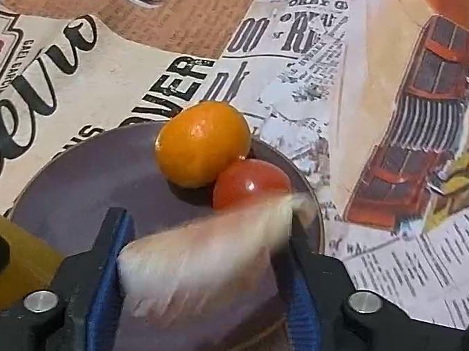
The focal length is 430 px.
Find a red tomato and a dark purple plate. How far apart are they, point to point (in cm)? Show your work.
Red tomato: at (243, 179), depth ≈ 23.9 cm
Dark purple plate: at (108, 170), depth ≈ 30.1 cm
Difference in the image plane ≈ 9.0 cm
Depth difference = 30.1 - 23.9 = 6.2 cm
Straight-line distance = √(difference in the image plane² + depth difference²) = √(9.0² + 6.2²) = 10.9 cm
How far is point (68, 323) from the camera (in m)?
0.075
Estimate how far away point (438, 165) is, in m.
0.270
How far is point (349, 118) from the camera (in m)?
0.313
